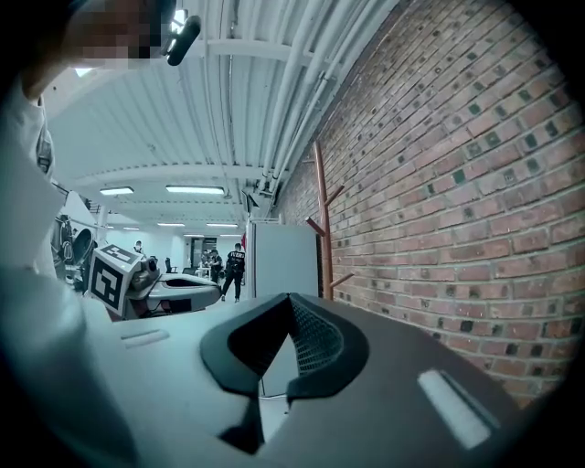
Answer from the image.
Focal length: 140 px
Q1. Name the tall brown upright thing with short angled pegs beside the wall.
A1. A wooden coat rack

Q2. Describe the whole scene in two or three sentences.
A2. This is a wide fisheye view of an indoor room with a white ribbed ceiling, pipes and bright rectangular lights. A brick wall runs along the right, with a brown wooden post with pegs in front of it, and a dark gripper-like part sits in the foreground. Several people are in the room, including one in dark clothes standing in the background and someone very close on the left.

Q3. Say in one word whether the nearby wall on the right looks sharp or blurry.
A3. Sharp

Q4. Please determine how far apart the coat rack at pixel <324, 218> and the surface at <285, 279> are. Give it in centimetres. Leave out the unit.
A4. 65.6

